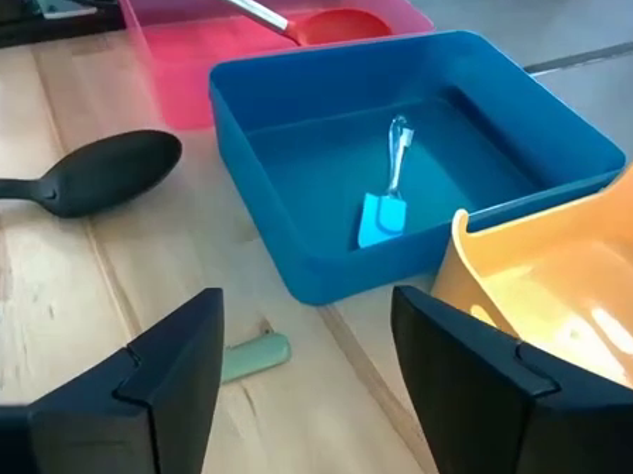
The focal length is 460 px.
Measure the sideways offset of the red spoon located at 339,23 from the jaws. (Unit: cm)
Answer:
right: 6
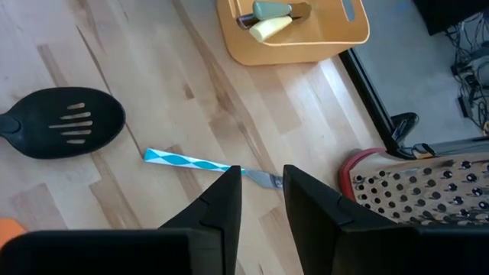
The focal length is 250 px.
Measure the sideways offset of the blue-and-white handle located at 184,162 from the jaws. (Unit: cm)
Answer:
left: 8
